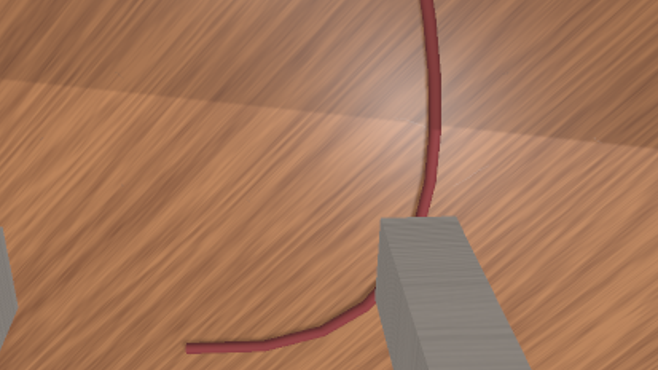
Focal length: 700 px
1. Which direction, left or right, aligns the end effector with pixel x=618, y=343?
right
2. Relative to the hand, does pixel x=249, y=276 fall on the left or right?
right
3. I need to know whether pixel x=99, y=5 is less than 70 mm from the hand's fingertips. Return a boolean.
False
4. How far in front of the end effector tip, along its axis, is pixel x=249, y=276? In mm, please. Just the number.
159
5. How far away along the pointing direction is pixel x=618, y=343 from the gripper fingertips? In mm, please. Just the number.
154
